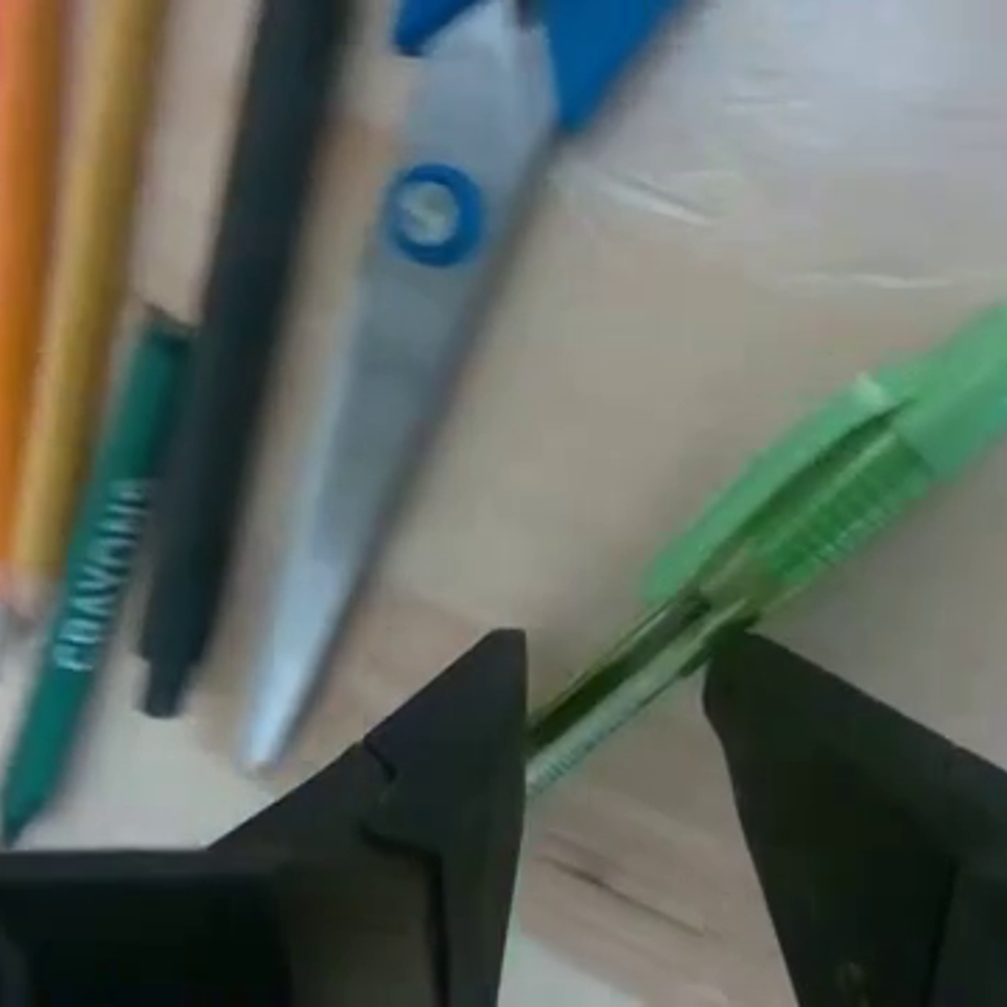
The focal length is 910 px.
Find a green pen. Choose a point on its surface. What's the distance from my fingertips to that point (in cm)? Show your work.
Where the fingertips would meet: at (631, 664), depth ≈ 10.9 cm
Green pen: at (899, 432), depth ≈ 9.3 cm
Ahead = object depth − fingertip depth = 9.3 − 10.9 = -1.6 cm
Right of the fingertips ≈ 2.6 cm
Down from the fingertips ≈ -2.7 cm
Distance = √(ahead² + right² + down²) = √((-1.6)² + 2.6² + (-2.7)²) = 4.1 cm
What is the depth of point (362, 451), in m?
0.11
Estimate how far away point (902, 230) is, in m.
0.09
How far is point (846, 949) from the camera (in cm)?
7.5
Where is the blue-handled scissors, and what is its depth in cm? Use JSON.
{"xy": [527, 57], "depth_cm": 9.6}
